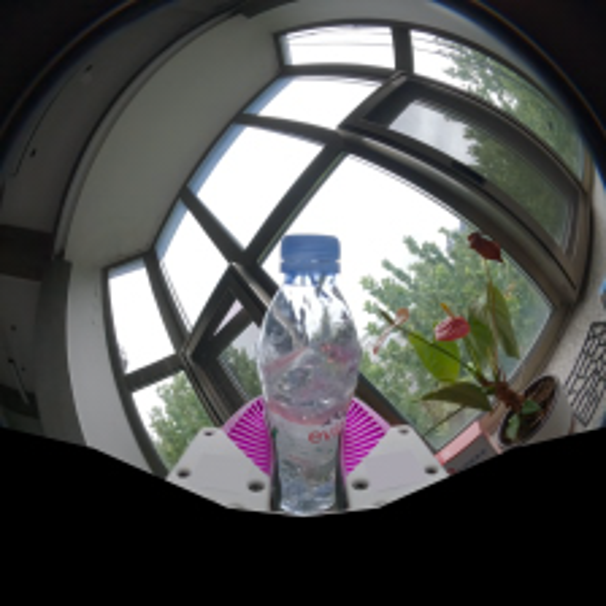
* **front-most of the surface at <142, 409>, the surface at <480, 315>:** The surface at <480, 315>
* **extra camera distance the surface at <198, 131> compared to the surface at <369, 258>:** 46.7 centimeters
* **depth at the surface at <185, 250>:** 142.8 centimeters
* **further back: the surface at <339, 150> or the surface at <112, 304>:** The surface at <112, 304>
